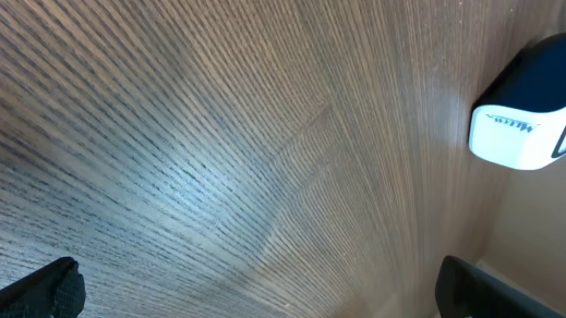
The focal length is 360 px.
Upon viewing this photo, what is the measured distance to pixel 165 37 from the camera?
0.10 m

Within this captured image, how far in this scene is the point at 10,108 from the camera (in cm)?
8.5

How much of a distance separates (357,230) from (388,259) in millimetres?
124

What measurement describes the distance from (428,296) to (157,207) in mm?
671

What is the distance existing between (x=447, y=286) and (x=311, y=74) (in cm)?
9.8

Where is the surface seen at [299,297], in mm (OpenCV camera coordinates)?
(12, 104, 269)

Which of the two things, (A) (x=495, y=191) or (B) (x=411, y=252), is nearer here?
(B) (x=411, y=252)

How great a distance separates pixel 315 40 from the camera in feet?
0.48

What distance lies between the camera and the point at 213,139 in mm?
136

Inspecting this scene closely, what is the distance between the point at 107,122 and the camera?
10.4cm

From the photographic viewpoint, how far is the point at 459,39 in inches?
9.40

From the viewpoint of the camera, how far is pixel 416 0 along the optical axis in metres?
0.18

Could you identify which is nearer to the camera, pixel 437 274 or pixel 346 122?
pixel 346 122

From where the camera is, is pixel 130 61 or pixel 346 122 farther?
pixel 346 122

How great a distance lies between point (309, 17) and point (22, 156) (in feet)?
0.36

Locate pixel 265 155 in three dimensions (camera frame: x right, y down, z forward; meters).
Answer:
(-0.008, -0.002, 0.162)

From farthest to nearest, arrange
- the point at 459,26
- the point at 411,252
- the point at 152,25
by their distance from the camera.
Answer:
the point at 411,252, the point at 459,26, the point at 152,25

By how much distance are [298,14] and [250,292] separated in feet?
0.53

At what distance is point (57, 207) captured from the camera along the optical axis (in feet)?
0.35

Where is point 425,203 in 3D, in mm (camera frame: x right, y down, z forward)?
(143, 44, 367)

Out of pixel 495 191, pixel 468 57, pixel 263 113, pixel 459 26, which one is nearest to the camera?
pixel 263 113

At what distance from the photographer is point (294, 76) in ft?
0.49

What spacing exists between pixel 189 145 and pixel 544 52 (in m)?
0.32
